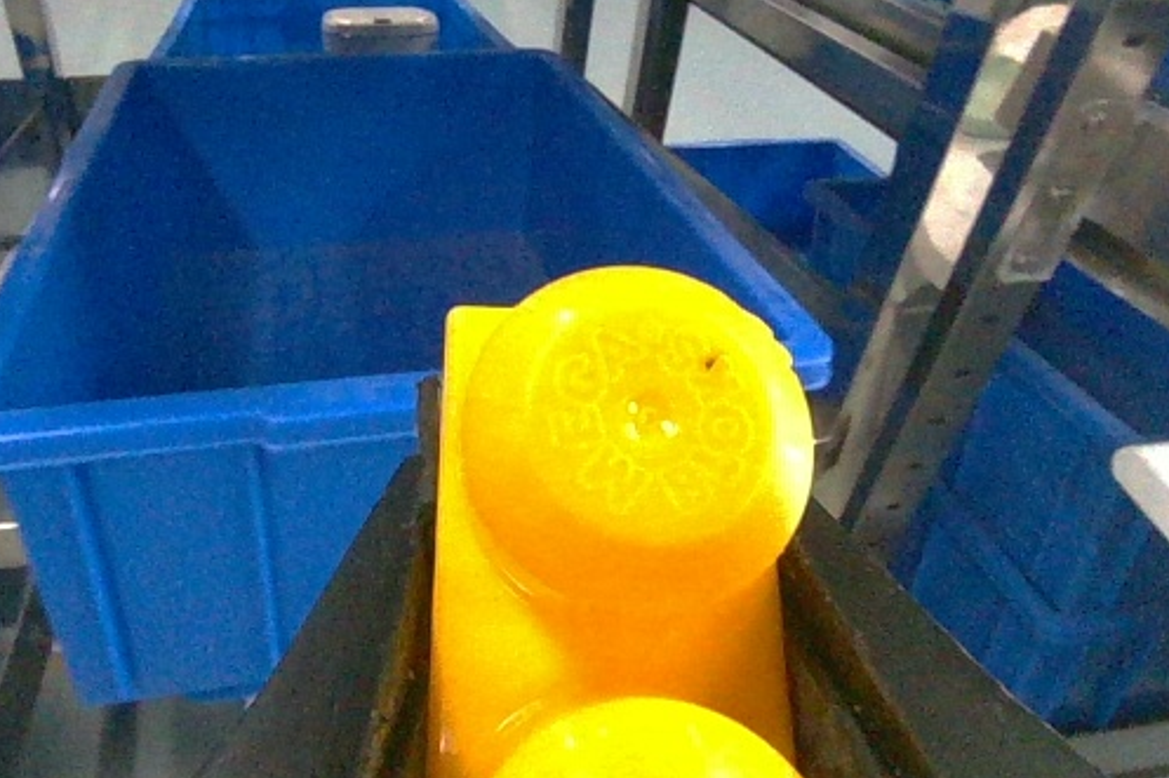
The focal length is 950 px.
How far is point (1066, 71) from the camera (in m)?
0.524
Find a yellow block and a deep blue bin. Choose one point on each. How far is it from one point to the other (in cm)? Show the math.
Yellow block: at (629, 450), depth: about 6.9 cm
Deep blue bin: at (205, 344), depth: about 69.9 cm
Gap in the image plane: about 22.6 cm
Depth gap = 69.9 - 6.9 = 63.0 cm
Straight-line distance = sqrt(gap in the image plane^2 + depth gap^2) = sqrt(22.6^2 + 63.0^2) = 66.9 cm
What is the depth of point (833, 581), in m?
0.074
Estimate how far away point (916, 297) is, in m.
0.591
